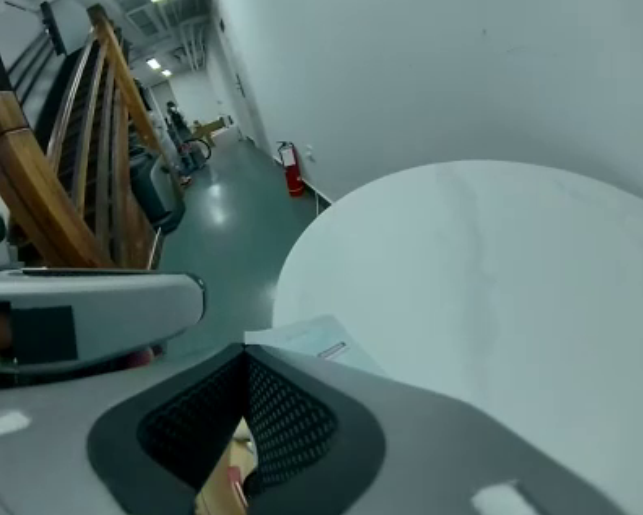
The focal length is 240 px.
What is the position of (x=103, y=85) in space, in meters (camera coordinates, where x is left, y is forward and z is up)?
(1.669, 1.149, 1.391)

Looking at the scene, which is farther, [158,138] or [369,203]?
[158,138]

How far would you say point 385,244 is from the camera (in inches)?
11.52

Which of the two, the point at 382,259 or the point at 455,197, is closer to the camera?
the point at 382,259

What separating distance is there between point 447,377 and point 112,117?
248.2cm

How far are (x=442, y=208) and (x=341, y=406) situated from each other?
317mm

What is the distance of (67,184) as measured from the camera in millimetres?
697

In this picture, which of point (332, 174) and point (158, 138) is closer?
point (332, 174)

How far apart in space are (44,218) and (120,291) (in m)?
0.925

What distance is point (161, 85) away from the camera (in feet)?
9.164

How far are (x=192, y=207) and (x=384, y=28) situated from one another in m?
2.245

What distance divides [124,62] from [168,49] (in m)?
1.850

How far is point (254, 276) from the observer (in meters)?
1.396

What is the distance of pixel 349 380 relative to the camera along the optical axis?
84 mm

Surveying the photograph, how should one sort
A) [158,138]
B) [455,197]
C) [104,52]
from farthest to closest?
[158,138], [104,52], [455,197]

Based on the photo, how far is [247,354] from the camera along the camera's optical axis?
0.325 ft

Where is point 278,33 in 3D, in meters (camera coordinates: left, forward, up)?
(0.162, 1.080, 1.292)

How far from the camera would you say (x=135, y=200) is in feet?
4.749

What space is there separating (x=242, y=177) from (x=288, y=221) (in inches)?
45.68

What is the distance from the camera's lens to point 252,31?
1363 millimetres

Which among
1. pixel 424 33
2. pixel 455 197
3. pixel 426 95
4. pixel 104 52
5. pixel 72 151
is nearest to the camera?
pixel 455 197

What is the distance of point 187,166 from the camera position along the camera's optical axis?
9.837 ft

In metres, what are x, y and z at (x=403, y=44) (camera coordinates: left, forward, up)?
(-0.264, 0.544, 0.557)
